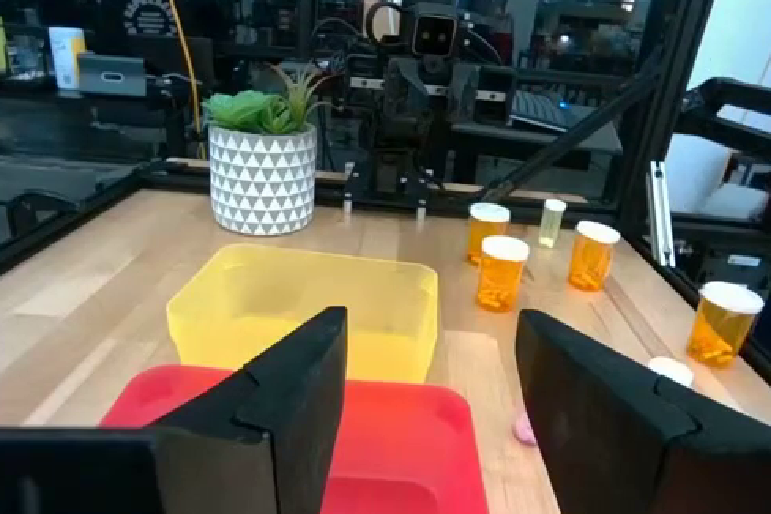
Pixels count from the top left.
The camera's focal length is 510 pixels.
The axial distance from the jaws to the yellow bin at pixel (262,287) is 31.5 centimeters.
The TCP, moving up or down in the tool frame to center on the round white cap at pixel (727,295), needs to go 13.6 centimeters down.
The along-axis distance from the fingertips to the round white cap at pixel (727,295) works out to 30.6 centimeters.
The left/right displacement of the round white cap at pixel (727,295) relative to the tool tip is 28.6 centimeters right.
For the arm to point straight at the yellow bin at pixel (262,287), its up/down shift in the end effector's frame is 13.3 centimeters down.
